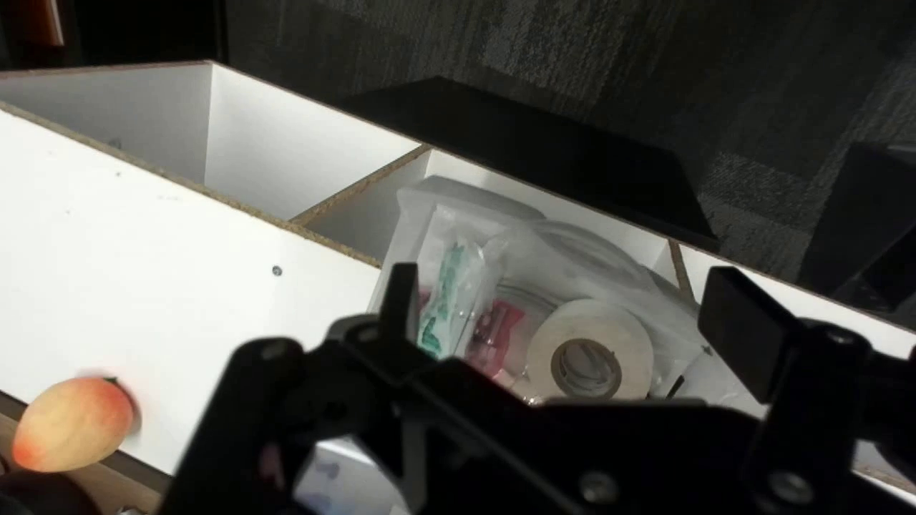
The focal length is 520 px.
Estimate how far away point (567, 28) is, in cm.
99.0
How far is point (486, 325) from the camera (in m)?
0.225
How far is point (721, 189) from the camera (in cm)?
102.6
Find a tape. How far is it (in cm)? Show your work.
Location: (607, 335)
Endpoints: (527, 350), (653, 348)
Size in pixels = √((653 - 527)² + (350 - 348)²) = 126 px
Real size ≈ 4.9 cm
Depth = focal length · real size / size in pixels = 520 · 4.9 / 126 = 20.2 cm
